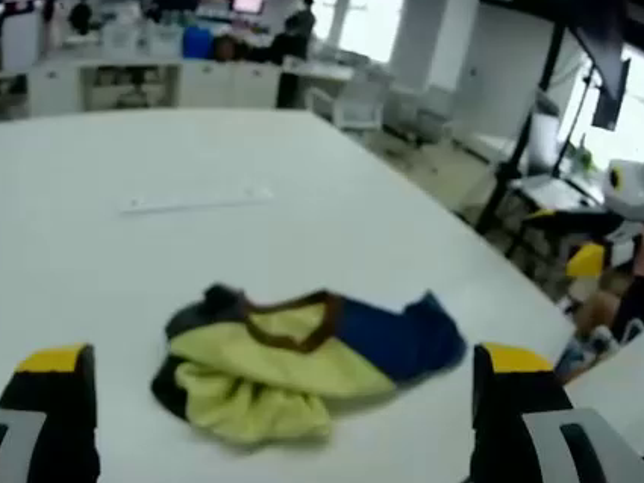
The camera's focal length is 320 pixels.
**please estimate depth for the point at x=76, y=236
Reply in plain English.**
About 390 mm from the camera.

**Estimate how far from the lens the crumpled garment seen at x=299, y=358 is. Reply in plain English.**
311 mm.

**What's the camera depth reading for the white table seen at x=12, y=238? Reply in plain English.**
The camera is 333 mm from the white table seen at x=12, y=238.

